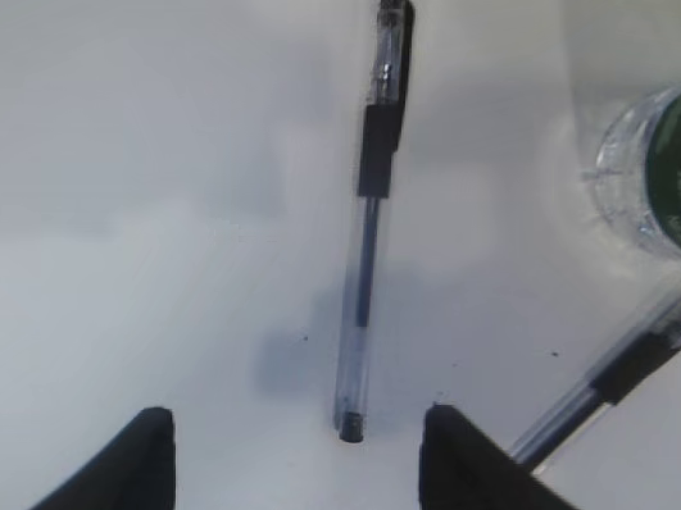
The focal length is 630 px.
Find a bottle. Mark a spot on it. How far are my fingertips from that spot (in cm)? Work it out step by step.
Where the fingertips would meet: at (299, 451), depth ≈ 12.0 cm
Bottle: at (644, 177), depth ≈ 20.1 cm
Forward = object depth - fingertip depth = 20.1 - 12.0 = 8.1 cm
Right of the fingertips ≈ 11.0 cm
Down from the fingertips ≈ -6.6 cm
Total distance = √(forward² + right² + down²) = √(8.1² + 11.0² + (-6.6)²) = 15.2 cm
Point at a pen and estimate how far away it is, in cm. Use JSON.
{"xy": [636, 360], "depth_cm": 23.1}
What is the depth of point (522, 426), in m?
0.232
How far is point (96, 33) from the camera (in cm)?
19.5
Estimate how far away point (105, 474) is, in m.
0.091
